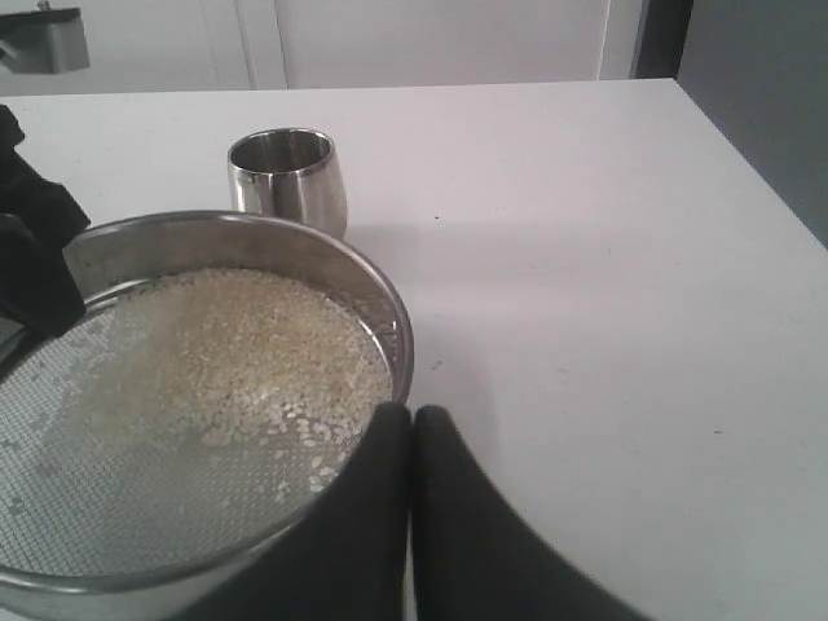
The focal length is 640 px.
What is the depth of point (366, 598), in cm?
6.1
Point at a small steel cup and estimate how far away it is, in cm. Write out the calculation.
Position in the image: (286, 175)
Edge pixels: (232, 183), (343, 183)
Span in the image = 343 - 232 = 111 px
Real span ≈ 7.0 cm
Distance = focal length × real span / span in the image = 640 × 7.0 / 111 = 40.4 cm
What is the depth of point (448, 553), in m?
0.073
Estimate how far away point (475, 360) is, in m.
0.360
